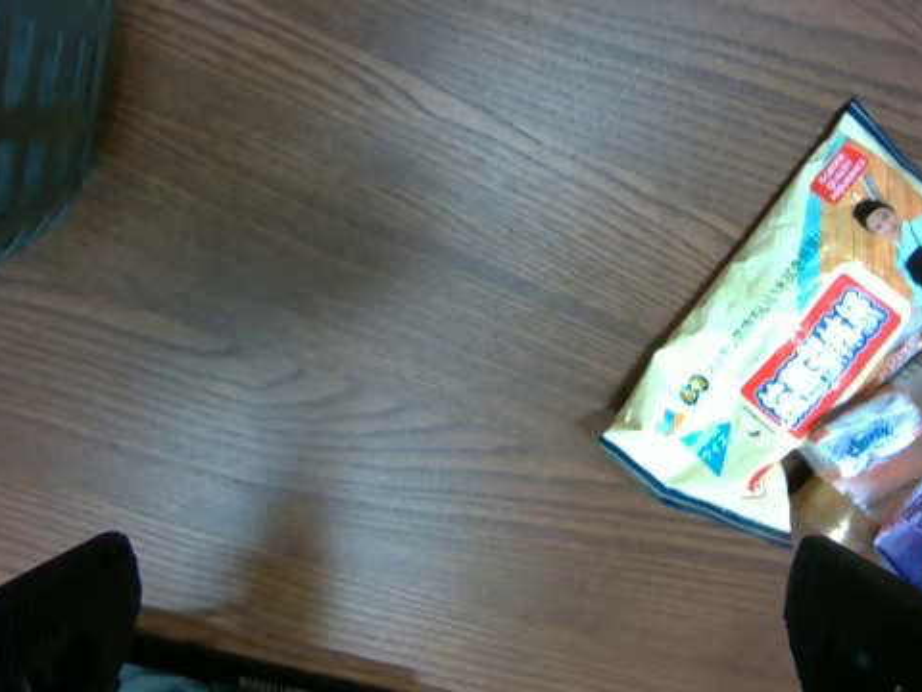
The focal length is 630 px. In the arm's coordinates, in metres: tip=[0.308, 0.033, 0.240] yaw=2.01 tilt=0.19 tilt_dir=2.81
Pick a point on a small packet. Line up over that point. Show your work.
Small packet: pixel (880, 425)
Where the gripper would land: (391, 263)
Error right in the picture ≈ 0.251 m
Error up in the picture ≈ -0.078 m
Picture right, in the arm's axes = (cos(yaw), sin(yaw)) = (cos(2.01), sin(2.01)) = (-0.425, 0.905)
Picture up, in the arm's axes = (-sin(yaw), cos(yaw)) = (-0.905, -0.425)
Move = error right × picture right + error up × picture up = 0.251 × (-0.425, 0.905) + (-0.078) × (-0.905, -0.425) = (-0.036, 0.260) m
New position = tip + move = (0.308, 0.033) + (-0.036, 0.260) = (0.272, 0.293) m
Length of the move = √((-0.036)² + 0.260²) = 0.262 m
Lined up before moving (within 0.02 m)? 0.262 ≥ 0.02, so no
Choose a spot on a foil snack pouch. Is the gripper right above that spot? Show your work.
Foil snack pouch: pixel (863, 270)
Where the gripper would land: (391, 263)
Error right in the picture ≈ 0.248 m
Error up in the picture ≈ -0.002 m
Picture right, in the arm's axes = (cos(yaw), sin(yaw)) = (cos(2.01), sin(2.01)) = (-0.425, 0.905)
Picture up, in the arm's axes = (-sin(yaw), cos(yaw)) = (-0.905, -0.425)
Move = error right × picture right + error up × picture up = 0.248 × (-0.425, 0.905) + (-0.002) × (-0.905, -0.425) = (-0.104, 0.225) m
New position = tip + move = (0.308, 0.033) + (-0.104, 0.225) = (0.204, 0.258) m
Length of the move = √((-0.104)² + 0.225²) = 0.248 m
Lined up (within 0.02 m)? 0.248 ≥ 0.02, so no
